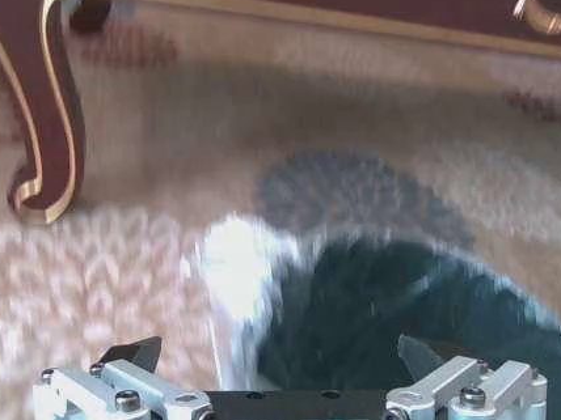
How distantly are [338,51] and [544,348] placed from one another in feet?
4.174

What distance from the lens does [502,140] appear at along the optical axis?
1.225 m

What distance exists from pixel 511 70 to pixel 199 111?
1.162 metres

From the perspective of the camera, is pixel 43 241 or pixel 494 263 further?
pixel 494 263

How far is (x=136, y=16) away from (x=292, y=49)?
1.403 ft

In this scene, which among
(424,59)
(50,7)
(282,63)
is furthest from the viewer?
(424,59)

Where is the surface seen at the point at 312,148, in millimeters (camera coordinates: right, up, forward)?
(60, 117, 998)

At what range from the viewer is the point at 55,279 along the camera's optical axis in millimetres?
603

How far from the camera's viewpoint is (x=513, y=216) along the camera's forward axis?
0.954 metres

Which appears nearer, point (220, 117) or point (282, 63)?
point (220, 117)

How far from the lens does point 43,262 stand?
62.0 centimetres

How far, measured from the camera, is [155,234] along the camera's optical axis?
27.75 inches

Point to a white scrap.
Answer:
(243, 267)

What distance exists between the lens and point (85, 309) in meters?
0.578

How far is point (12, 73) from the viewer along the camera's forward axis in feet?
1.819

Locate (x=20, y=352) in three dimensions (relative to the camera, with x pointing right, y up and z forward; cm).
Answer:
(-27.0, -14.8, 51.5)

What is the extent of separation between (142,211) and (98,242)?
91 mm

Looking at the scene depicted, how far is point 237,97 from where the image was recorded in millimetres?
1110
